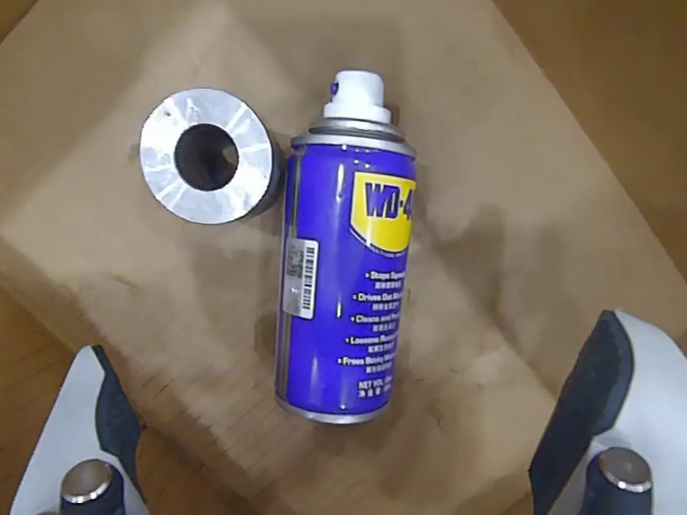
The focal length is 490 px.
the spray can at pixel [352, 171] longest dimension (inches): 4.4
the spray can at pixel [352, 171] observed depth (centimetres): 14.3
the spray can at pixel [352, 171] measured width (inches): 1.5
